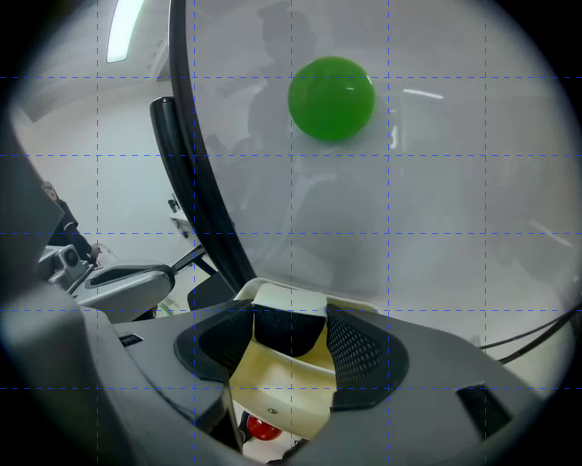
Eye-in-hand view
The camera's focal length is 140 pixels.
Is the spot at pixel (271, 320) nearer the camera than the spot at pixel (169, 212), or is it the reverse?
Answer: The spot at pixel (271, 320).
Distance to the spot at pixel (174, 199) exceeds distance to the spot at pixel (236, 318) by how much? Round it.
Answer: About 1.6 m.
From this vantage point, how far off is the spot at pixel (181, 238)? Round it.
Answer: About 2.0 m.
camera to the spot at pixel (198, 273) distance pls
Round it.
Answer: About 1.8 m.
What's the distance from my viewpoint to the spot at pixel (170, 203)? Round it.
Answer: About 1.7 m.
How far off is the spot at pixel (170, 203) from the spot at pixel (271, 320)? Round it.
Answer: About 2.4 m.
